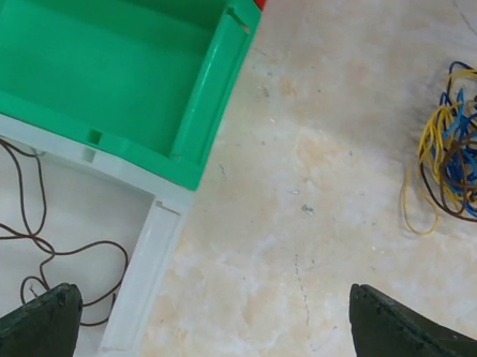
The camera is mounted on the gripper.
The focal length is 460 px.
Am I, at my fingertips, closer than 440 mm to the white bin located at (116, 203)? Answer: Yep
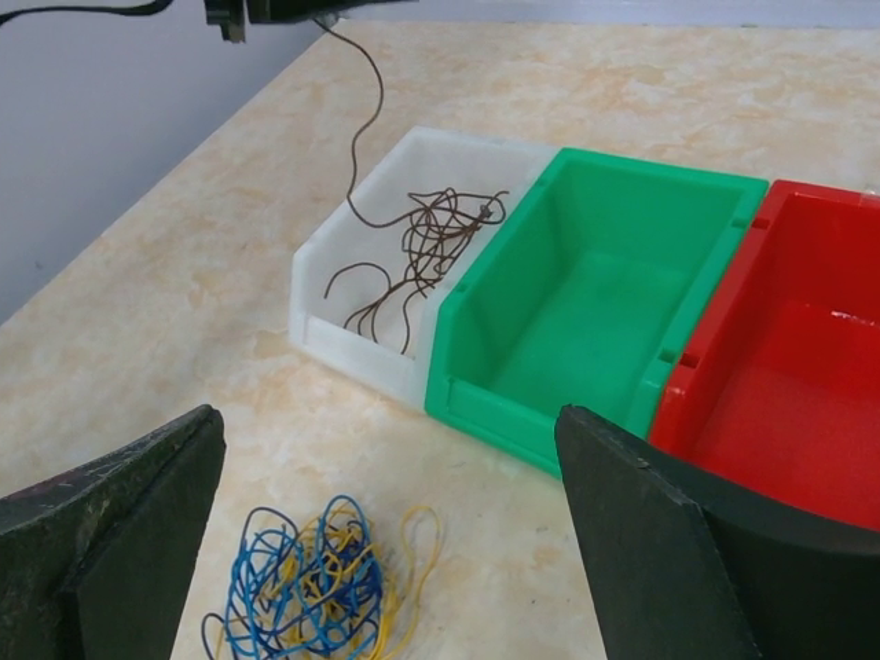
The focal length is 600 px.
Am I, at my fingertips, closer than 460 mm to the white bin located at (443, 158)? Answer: Yep
